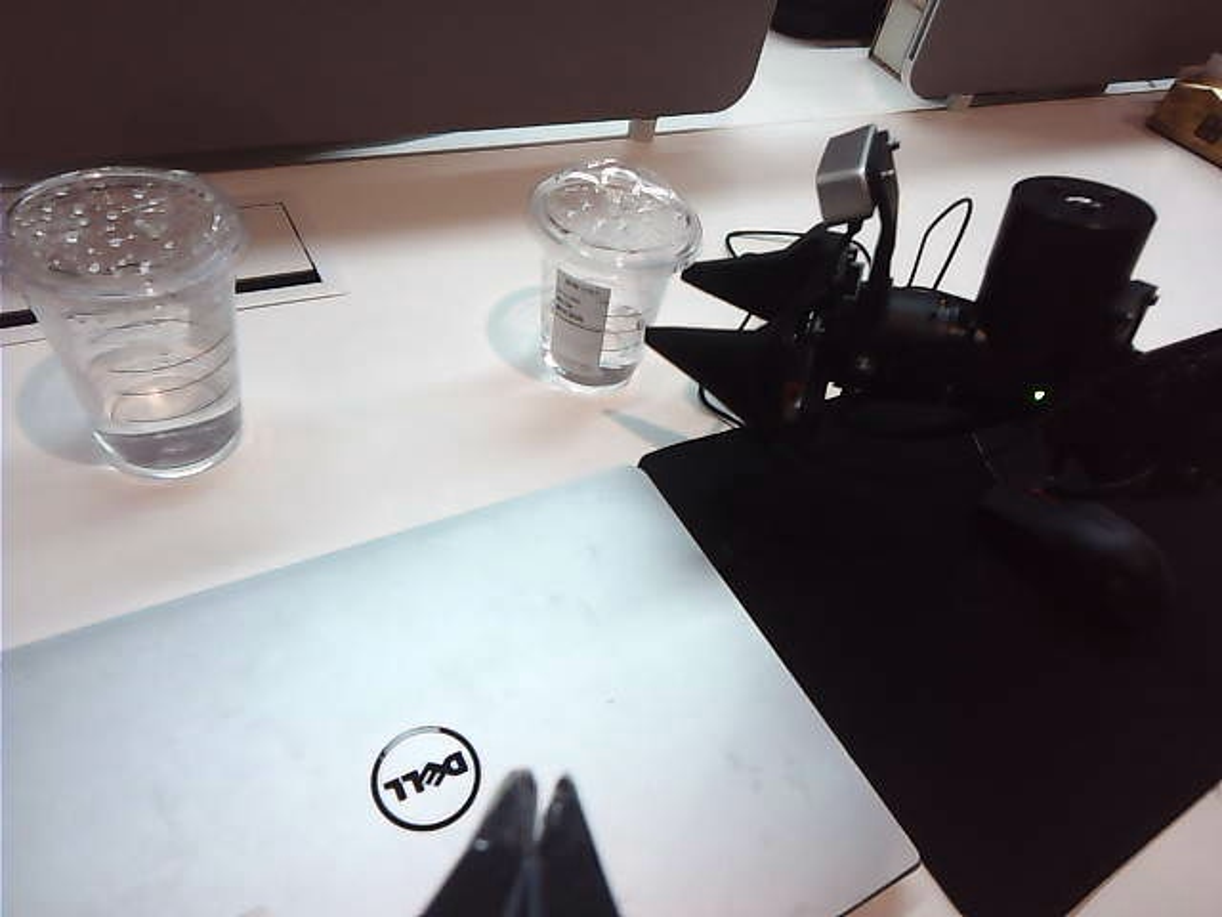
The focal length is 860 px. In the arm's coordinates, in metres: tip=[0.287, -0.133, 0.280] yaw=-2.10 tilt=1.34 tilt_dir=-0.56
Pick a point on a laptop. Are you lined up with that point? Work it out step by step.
Laptop: at (291, 740)
Where the gripper would land, going straight down: below the picture
Error right in the picture ~ -0.089 m
Error up in the picture ~ 0.129 m
Picture right, in the arm's axes = (cos(yaw), sin(yaw)) = (cos(-2.10), sin(-2.10)) = (-0.505, -0.863)
Picture up, in the arm's axes = (-sin(yaw), cos(yaw)) = (0.863, -0.505)
Move = error right * picture right + error up * picture up = -0.089 * (-0.505, -0.863) + 0.129 * (0.863, -0.505) = (0.156, 0.012) m
Goal = tip + move = (0.287, -0.133) + (0.156, 0.012) = (0.443, -0.121) m
Distance to move = sqrt(0.156**2 + 0.012**2) = 0.156 m
Lined up (within 0.02 m)? 0.156 >= 0.02, so no
